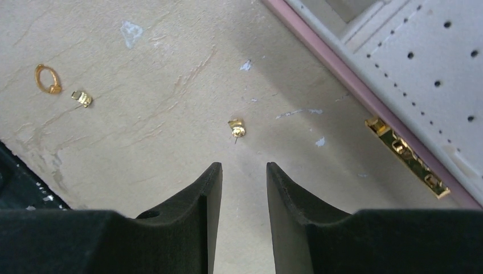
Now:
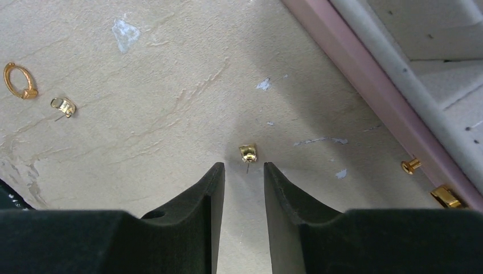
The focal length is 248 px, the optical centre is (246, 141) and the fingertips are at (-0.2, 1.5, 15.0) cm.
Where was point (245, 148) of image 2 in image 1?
[234, 123]
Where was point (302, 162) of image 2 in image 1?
[284, 133]
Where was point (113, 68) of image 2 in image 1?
[122, 62]
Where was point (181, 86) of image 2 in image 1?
[178, 73]
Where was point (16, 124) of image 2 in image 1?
[43, 118]
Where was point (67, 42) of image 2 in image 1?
[85, 43]
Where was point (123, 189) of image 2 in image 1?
[133, 171]
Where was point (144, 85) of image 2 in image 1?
[147, 75]
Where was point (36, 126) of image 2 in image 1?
[60, 118]
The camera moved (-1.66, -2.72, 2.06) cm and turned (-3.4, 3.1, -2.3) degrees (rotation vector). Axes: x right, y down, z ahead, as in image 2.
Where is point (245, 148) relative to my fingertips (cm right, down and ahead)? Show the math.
Match in image 1: (234, 123)
Lens distortion: small
With the camera's turn undone = (234, 123) rotated by (3.4, -3.1, 2.3) degrees = (221, 107)
Shift in y = 107 - 148 = -41 px
Pixels from centre = 107 - 141 = -34 px
Depth = (focal length * move down - pixels from centre * move ahead) / shift = (248 * (-2.72) - (-34) * 2.06) / (-41) = (-674.56 - (-70.04)) / (-41) = -604.52 / (-41) = 14.7 cm
Right of the camera = (x - centre x) * depth / focal length = (245 - 246) * 14.7 / 248 = -0.1 cm
Down from the camera = (y - centre y) * depth / focal length = (148 - 141) * 14.7 / 248 = 0.4 cm
From the fingertips = (right, down, depth) - fingertips = (-0.1, 0.4, 14.7) - (-0.2, 1.5, 15.0) = (0.1, -1.1, -0.3) cm
Is that point where the fingertips would close? maybe
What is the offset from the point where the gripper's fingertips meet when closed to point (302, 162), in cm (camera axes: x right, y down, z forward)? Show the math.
Match in image 1: (284, 133)
Lens distortion: small
With the camera's turn undone = (284, 133) rotated by (3.4, -3.1, 2.3) degrees = (271, 120)
Shift in y = 120 - 162 = -42 px
Pixels from centre = 120 - 141 = -21 px
Depth = (focal length * move down - pixels from centre * move ahead) / shift = (248 * (-2.72) - (-21) * 2.06) / (-42) = (-674.56 - (-43.26)) / (-42) = -631.3 / (-42) = 15.0 cm
Right of the camera = (x - centre x) * depth / focal length = (302 - 246) * 15.0 / 248 = 3.4 cm
Down from the camera = (y - centre y) * depth / focal length = (162 - 141) * 15.0 / 248 = 1.3 cm
From the fingertips = (right, down, depth) - fingertips = (3.4, 1.3, 15.0) - (-0.2, 1.5, 15.0) = (3.6, -0.2, 0.0) cm
Is that point where the fingertips would close? maybe
